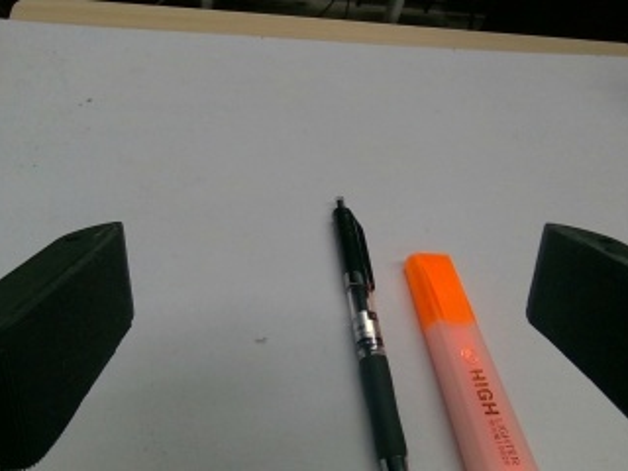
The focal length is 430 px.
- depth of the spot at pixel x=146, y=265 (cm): 19.2
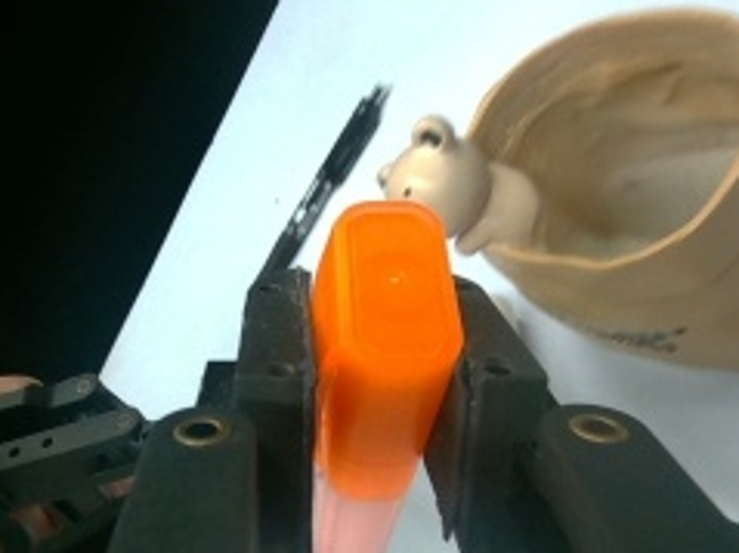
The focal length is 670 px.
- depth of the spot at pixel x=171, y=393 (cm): 41.2
